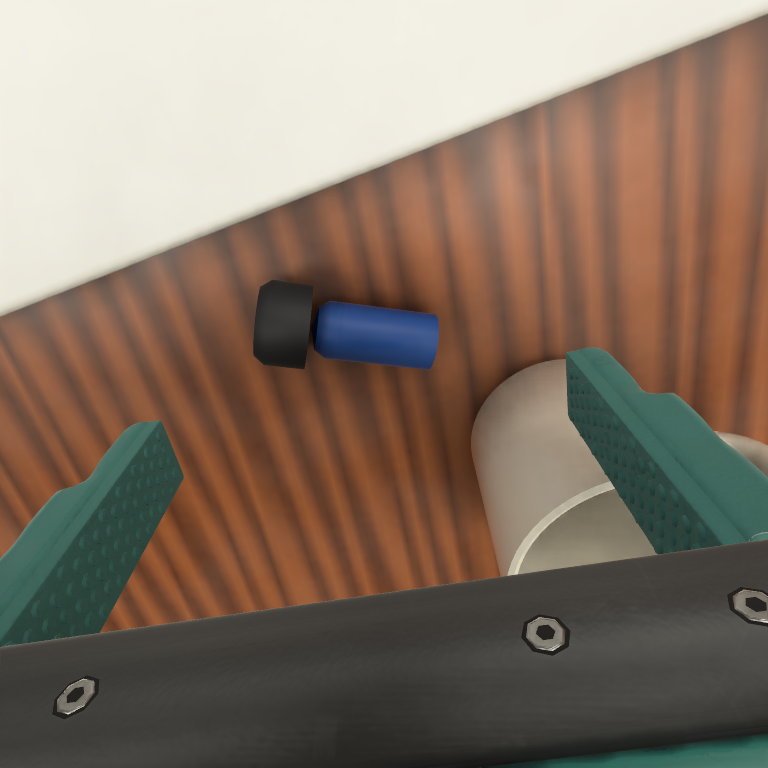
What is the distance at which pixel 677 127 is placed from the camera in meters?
0.193

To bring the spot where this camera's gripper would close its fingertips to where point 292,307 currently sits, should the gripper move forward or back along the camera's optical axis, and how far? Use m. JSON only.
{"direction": "forward", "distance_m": 0.039}

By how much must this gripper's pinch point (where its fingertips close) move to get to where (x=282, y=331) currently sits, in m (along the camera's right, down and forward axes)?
(-0.030, -0.028, 0.038)

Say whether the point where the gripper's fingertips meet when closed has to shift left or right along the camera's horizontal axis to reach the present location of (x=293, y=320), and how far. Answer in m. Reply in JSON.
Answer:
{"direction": "left", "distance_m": 0.026}

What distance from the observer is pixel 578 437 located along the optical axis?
0.174m

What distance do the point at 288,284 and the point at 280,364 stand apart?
2.9 cm

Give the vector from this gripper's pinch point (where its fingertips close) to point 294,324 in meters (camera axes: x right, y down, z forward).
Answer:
(-0.026, -0.030, 0.038)

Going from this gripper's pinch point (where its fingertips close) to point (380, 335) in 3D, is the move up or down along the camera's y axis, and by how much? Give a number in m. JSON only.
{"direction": "up", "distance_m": 0.027}

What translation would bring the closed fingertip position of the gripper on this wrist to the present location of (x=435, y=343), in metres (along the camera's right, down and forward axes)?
(0.025, -0.024, 0.052)

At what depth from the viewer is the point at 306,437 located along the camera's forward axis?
9.71 inches

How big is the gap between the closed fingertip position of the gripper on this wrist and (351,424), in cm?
9.3

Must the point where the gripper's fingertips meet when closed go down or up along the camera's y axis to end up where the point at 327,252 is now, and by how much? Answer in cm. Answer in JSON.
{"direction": "up", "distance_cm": 6.0}

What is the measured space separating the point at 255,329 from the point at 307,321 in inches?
0.73

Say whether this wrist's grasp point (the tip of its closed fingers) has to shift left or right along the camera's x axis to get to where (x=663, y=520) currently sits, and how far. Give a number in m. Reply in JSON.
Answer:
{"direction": "right", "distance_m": 0.055}

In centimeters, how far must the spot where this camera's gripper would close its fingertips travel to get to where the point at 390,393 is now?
8.6

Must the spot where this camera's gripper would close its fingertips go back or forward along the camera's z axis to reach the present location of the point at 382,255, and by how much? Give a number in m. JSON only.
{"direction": "forward", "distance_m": 0.059}

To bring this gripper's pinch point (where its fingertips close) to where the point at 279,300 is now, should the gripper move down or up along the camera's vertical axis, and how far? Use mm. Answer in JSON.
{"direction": "up", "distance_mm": 38}

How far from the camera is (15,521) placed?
0.266m

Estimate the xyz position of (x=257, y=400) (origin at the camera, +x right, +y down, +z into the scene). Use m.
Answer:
(-0.055, 0.007, 0.238)

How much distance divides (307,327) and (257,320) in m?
0.018
